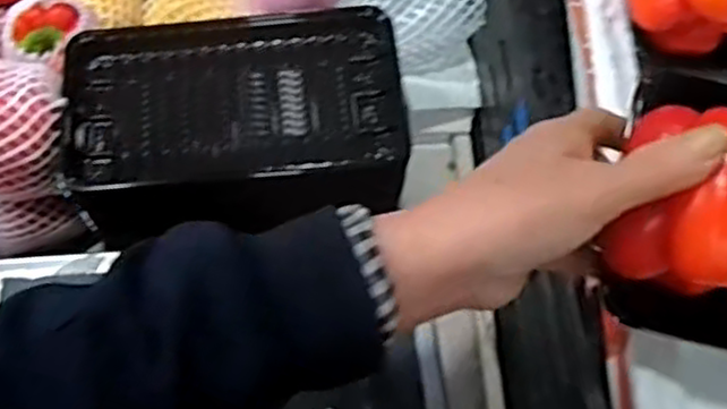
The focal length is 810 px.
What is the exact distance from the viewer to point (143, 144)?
1.878 feet

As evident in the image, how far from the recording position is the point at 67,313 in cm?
31.9

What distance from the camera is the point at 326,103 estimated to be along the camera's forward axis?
59.0 centimetres

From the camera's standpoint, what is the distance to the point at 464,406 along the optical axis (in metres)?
0.670

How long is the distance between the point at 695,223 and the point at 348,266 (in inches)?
5.90

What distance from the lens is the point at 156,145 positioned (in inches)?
22.57

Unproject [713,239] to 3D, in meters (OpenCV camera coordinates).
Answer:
(0.144, 0.014, 0.362)

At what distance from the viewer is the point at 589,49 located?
538 mm

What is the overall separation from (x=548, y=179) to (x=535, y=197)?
0.034 feet

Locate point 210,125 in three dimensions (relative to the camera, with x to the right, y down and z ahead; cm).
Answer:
(-11.4, -5.9, 58.0)

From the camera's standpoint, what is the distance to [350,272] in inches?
13.04

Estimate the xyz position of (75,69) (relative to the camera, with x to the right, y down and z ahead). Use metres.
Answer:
(-0.219, -0.102, 0.580)

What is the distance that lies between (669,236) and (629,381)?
0.412 feet

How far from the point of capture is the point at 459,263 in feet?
1.133

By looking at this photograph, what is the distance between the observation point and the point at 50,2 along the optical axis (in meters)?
0.626

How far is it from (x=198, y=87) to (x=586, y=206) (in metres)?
0.329

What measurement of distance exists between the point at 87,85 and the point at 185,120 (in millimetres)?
81
